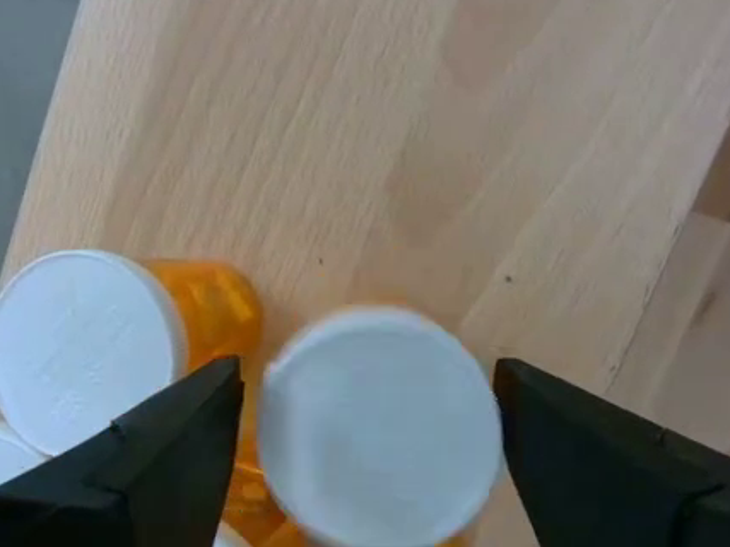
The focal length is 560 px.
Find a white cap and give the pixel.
(375, 429)
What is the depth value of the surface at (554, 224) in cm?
15.9 cm
